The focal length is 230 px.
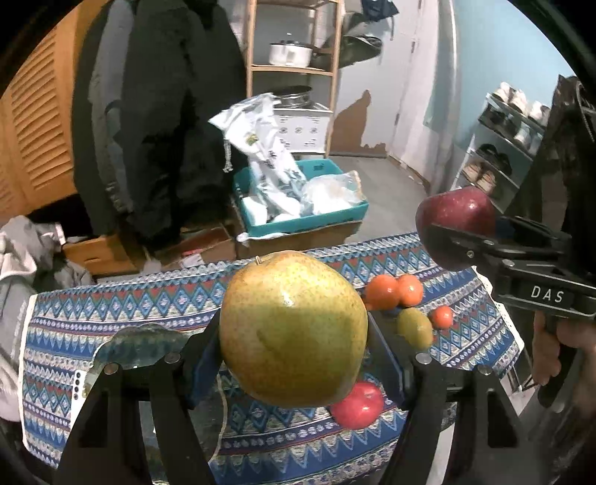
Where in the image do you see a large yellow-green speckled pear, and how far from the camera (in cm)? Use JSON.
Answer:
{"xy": [292, 328], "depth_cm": 7.4}

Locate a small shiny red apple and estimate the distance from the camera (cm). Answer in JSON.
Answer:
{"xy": [358, 405], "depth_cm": 22.5}

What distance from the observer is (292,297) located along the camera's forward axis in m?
0.078

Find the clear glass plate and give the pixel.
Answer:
(138, 345)

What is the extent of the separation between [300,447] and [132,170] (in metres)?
0.606

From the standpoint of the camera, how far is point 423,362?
0.066 m

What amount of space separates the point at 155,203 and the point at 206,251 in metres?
0.265

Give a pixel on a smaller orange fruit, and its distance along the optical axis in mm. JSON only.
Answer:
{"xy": [441, 316], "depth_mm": 356}

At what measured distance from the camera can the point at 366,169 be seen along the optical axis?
63.20 inches

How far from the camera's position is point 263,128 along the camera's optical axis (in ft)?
1.840

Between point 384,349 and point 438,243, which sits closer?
point 384,349

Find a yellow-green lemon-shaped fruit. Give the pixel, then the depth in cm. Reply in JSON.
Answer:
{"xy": [415, 327], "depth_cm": 32.3}

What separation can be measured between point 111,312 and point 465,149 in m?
1.819

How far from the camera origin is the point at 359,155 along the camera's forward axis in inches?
69.34

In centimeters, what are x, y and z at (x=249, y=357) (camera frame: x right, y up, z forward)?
(-1.7, -3.8, 7.5)

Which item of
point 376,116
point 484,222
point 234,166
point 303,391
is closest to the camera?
point 303,391

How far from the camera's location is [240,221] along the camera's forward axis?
58.2cm

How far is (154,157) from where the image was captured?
411 millimetres

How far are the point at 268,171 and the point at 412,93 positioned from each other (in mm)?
1642

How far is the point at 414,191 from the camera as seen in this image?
4.855 feet

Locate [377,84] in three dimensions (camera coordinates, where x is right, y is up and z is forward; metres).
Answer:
(0.611, 1.252, 1.299)

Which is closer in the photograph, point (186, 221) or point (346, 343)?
point (346, 343)

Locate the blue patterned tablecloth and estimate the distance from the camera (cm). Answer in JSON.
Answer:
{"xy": [112, 310], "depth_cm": 31.8}
